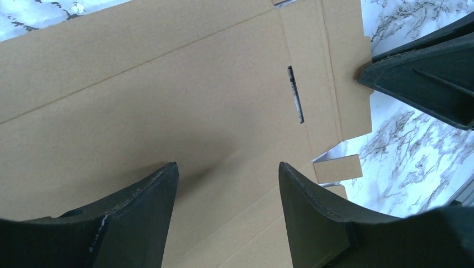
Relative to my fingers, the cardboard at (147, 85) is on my left.
